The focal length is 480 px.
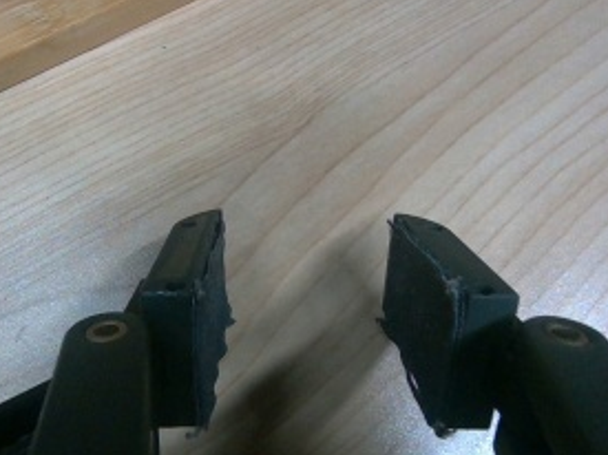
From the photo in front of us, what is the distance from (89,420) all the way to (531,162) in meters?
0.123

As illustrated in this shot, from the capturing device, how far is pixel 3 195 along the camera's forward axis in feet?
0.368

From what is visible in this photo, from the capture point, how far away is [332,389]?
0.345 ft

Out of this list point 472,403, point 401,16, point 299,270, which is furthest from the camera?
point 401,16

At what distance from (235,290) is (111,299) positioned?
0.028 meters

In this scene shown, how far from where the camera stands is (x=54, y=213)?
11.2cm

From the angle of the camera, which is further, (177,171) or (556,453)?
(177,171)

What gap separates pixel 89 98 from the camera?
12.4 centimetres

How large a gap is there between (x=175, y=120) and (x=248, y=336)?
0.196 ft

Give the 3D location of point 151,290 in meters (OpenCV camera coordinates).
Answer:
(-0.023, 0.009, 0.070)

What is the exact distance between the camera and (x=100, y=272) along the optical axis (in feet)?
0.355

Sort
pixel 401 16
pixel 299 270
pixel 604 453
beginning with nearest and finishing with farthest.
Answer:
pixel 604 453 → pixel 299 270 → pixel 401 16

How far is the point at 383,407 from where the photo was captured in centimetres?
10.5

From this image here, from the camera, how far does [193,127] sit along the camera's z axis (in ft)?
0.409

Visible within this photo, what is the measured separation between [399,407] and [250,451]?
3.3 centimetres

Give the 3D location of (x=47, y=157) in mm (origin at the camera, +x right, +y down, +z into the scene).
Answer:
(-65, -18, 117)

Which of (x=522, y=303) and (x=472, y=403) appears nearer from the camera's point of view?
(x=472, y=403)

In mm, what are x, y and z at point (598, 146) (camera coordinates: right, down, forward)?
(79, -22, 137)

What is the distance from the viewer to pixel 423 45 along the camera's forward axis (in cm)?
14.3

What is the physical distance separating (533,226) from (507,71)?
0.156ft

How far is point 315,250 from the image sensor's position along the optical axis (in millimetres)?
116
